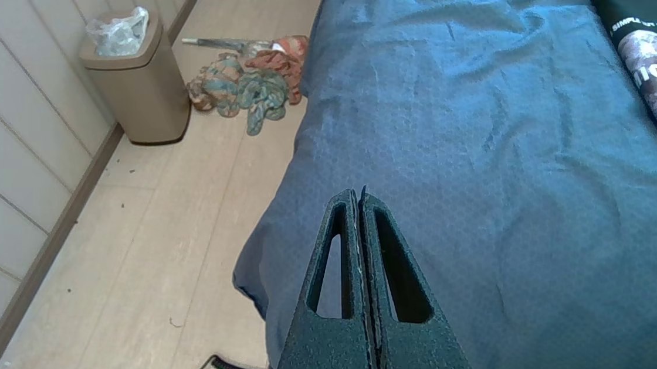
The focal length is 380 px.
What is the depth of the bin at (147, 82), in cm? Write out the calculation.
Physical size ~ 22.0 cm
Edge pixels: (107, 100), (178, 69)
Size in pixels = sqrt((178 - 107)**2 + (100 - 69)**2) = 77 px
Depth = focal length * physical size / size in pixels = 380 * 22.0 / 77 = 108.6 cm
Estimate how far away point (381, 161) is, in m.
0.349
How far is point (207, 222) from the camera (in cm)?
101.7
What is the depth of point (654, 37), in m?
0.397
